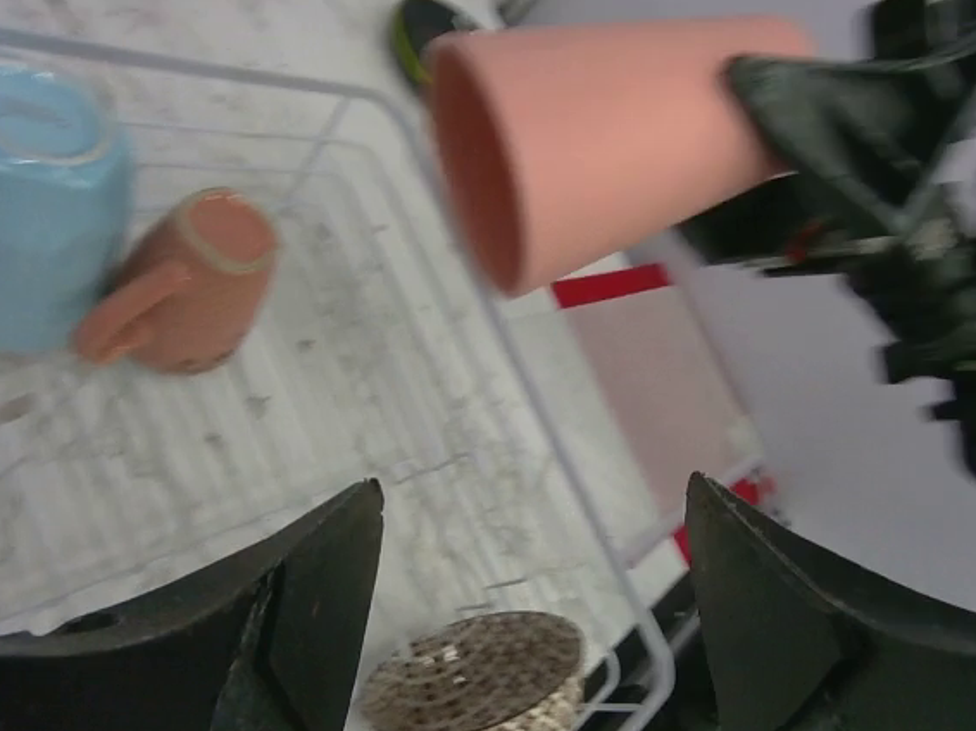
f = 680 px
the light blue cup depth along approach from fingertips:
140 millimetres.
lateral move to align with the light blue cup:
172 millimetres to the left.
